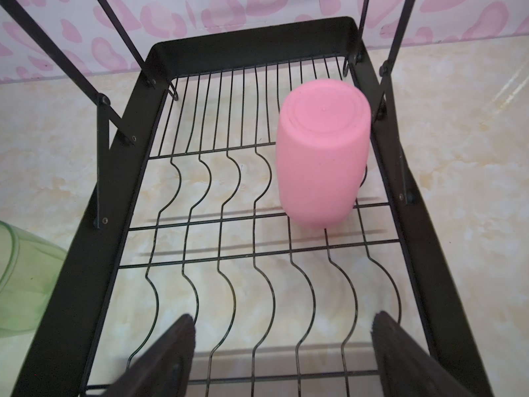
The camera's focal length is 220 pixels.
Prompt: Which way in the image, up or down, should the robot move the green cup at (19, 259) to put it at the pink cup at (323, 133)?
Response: up

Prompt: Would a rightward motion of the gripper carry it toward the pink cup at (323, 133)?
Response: yes

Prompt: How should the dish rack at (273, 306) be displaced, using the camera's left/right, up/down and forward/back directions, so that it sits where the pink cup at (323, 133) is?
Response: right by 0.033 m, up by 0.129 m and back by 0.066 m

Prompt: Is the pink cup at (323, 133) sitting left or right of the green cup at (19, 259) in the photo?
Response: right

